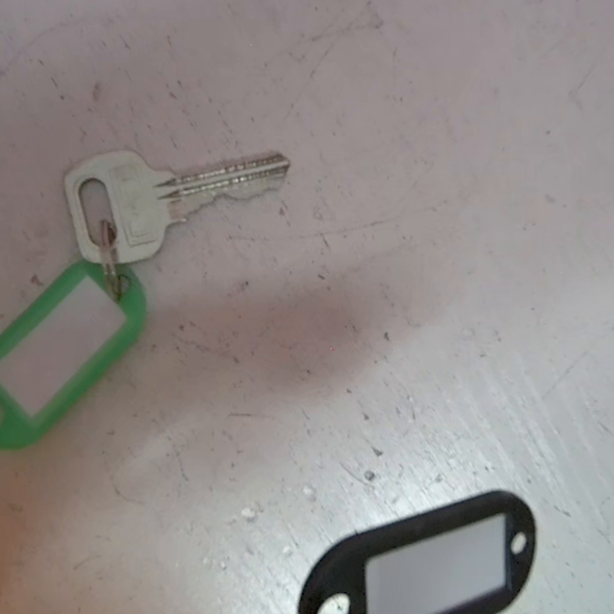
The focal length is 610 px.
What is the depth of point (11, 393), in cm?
13.7
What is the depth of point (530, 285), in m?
0.17
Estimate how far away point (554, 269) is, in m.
0.17
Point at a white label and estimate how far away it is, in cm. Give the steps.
Pixel: (87, 319)
Edges: (10, 395), (109, 296)
Size in the image = √((109 - 10)² + (395 - 296)²) = 140 px
Real size ≈ 3.0 cm
Depth = focal length × real size / size in the image = 610 × 3.0 / 140 = 13.1 cm
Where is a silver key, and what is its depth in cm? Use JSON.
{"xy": [154, 198], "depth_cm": 14.4}
